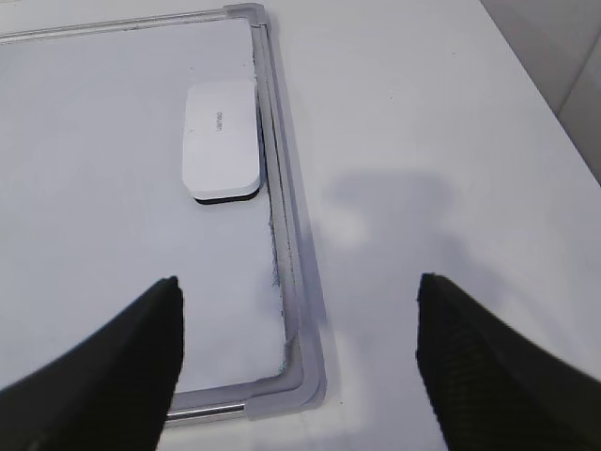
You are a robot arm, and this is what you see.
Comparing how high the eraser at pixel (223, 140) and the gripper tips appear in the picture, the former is higher.
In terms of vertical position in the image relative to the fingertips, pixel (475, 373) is further down.
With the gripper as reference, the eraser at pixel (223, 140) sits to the left.
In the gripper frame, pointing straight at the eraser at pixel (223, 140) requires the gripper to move down.
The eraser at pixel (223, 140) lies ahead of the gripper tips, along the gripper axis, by 26.6 cm.
